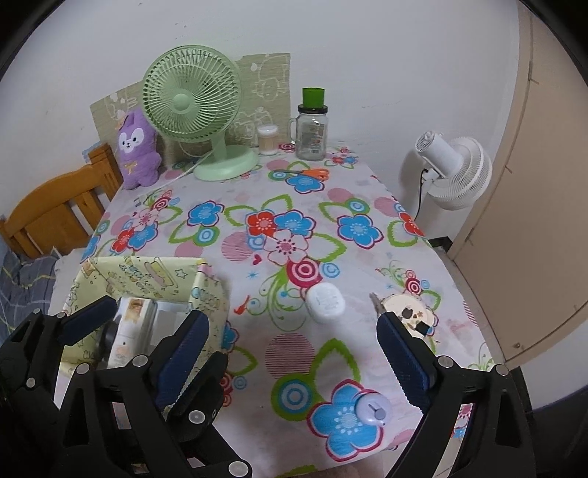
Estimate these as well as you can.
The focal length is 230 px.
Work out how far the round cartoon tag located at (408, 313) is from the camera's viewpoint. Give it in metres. The camera is 0.263 m from the round cartoon tag located at (408, 313).
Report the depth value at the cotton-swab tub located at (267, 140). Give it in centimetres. 54.2 cm from the camera.
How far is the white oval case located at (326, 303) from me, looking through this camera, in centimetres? It's 26.5 cm away.
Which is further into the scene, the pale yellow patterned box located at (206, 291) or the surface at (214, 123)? It would be the surface at (214, 123).
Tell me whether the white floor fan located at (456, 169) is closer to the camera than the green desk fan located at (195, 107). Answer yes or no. no
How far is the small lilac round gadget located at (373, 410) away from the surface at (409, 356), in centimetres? Looks like 17.5 cm.
